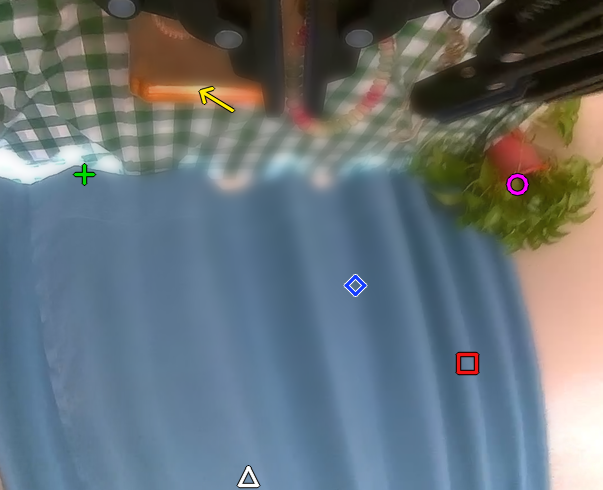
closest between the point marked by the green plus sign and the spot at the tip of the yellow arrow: spot at the tip of the yellow arrow
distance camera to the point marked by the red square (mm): 685
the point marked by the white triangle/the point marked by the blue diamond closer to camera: point marked by the white triangle
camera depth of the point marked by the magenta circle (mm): 567
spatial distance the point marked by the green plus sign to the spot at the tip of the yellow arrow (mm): 259
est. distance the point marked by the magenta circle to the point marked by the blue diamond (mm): 389
